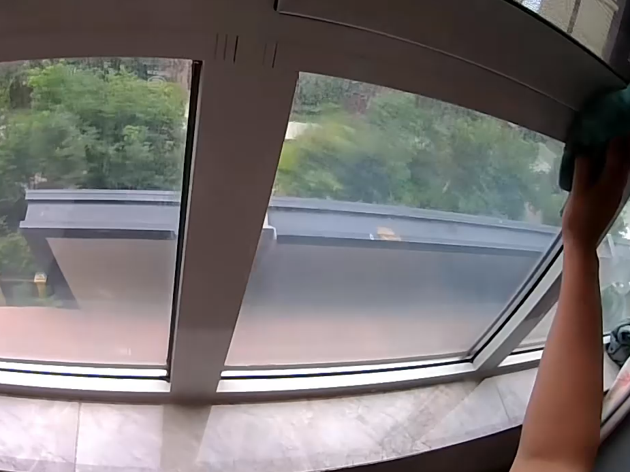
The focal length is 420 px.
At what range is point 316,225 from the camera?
743 millimetres

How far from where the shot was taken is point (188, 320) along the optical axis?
1.454 feet

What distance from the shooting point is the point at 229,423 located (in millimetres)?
571

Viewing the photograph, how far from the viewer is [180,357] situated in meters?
0.496

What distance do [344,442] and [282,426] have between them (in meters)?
0.105

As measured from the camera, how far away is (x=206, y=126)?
302mm

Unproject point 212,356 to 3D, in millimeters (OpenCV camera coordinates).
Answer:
(-128, 156, 512)

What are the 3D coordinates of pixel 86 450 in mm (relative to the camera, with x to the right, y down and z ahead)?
(-299, 302, 460)

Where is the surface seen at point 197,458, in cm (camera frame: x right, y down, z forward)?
(-15.0, 31.6, 51.6)

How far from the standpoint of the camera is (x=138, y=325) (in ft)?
1.945

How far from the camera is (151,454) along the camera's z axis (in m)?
0.495

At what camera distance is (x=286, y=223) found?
0.715 meters

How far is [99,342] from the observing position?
0.548 metres
